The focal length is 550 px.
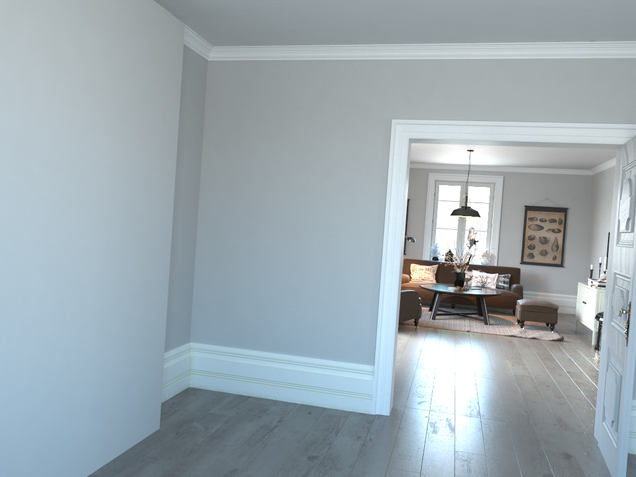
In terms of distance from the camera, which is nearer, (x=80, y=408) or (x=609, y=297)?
(x=80, y=408)

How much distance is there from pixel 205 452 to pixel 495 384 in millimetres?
3009

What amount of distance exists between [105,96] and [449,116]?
7.78 feet

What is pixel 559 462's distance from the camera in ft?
11.4

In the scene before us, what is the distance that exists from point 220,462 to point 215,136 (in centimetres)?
248

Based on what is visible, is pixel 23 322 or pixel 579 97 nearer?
pixel 23 322

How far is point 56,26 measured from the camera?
2424 mm

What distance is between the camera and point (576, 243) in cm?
1047

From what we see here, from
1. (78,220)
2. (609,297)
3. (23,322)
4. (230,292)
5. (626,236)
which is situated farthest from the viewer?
(230,292)

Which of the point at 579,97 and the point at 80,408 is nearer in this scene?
the point at 80,408

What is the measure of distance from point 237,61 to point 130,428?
282 cm

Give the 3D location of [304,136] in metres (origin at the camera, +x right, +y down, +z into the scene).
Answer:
(-0.10, -0.76, 4.27)

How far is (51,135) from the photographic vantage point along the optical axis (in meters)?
2.45

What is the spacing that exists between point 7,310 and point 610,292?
11.9ft

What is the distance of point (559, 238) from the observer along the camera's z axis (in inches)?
413

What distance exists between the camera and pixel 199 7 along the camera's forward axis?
356 cm

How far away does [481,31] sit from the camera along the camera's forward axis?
3659 mm

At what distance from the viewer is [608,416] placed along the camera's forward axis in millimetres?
3467

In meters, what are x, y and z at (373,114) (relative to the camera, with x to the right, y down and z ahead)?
(0.42, -0.90, 4.14)

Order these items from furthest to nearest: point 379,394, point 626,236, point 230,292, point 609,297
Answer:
point 230,292 → point 379,394 → point 609,297 → point 626,236

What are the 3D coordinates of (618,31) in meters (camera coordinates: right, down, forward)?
(1.91, -1.29, 3.50)

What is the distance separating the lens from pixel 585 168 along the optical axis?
10.1 meters

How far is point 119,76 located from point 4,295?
128cm
